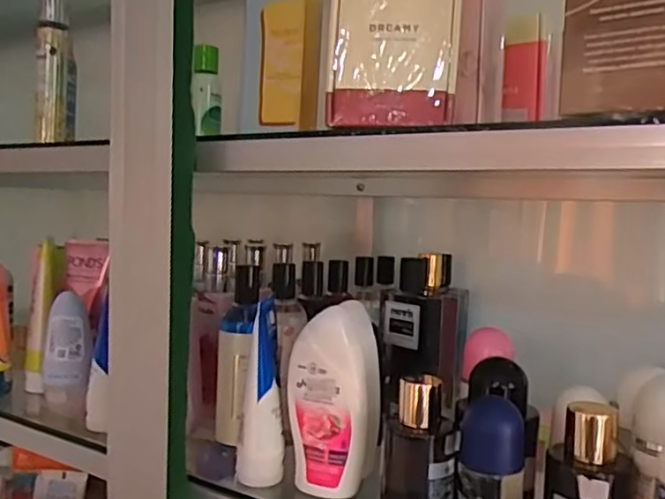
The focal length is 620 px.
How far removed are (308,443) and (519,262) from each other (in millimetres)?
430

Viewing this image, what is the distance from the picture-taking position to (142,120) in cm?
42.0

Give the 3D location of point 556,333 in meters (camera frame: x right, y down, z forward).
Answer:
(0.265, 0.100, 0.734)

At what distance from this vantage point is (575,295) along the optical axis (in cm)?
75.9

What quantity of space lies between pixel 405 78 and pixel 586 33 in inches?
4.14

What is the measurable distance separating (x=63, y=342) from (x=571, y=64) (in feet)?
1.56

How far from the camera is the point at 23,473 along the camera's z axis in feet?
2.62

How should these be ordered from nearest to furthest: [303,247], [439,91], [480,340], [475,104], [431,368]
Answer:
[439,91], [475,104], [480,340], [431,368], [303,247]

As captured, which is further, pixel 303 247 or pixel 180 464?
pixel 303 247

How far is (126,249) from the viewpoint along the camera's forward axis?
1.441 feet

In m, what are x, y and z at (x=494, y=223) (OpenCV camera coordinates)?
(0.196, -0.032, 0.751)

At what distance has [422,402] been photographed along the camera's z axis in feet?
1.28

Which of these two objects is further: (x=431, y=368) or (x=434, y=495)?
(x=431, y=368)

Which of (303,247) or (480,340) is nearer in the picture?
(480,340)

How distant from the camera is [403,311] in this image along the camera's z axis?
0.58 m

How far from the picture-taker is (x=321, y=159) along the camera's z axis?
0.66 meters

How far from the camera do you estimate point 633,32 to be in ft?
0.93

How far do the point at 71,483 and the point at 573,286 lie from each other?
0.65 metres

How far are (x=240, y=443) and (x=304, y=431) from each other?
5.2 centimetres

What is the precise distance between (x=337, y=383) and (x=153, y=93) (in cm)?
23.1

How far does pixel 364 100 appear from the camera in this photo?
371mm

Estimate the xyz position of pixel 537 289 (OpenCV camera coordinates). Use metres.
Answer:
(0.250, 0.049, 0.755)

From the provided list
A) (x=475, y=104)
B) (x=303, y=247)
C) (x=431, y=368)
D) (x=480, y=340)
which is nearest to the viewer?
(x=475, y=104)
